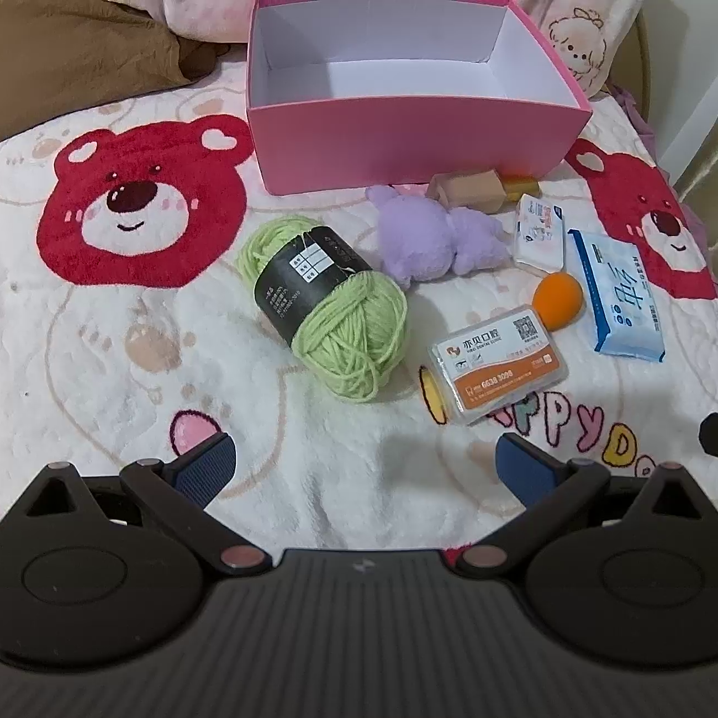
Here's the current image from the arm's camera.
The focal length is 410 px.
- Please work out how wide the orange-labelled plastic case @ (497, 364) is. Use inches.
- 2.2 inches.
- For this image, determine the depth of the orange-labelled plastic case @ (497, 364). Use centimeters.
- 26.3 centimeters.
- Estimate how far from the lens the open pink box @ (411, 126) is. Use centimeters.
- 28.4 centimeters.
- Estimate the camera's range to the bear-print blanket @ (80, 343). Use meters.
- 0.273 meters.
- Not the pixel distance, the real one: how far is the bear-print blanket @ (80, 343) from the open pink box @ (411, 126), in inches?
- 12.2 inches.
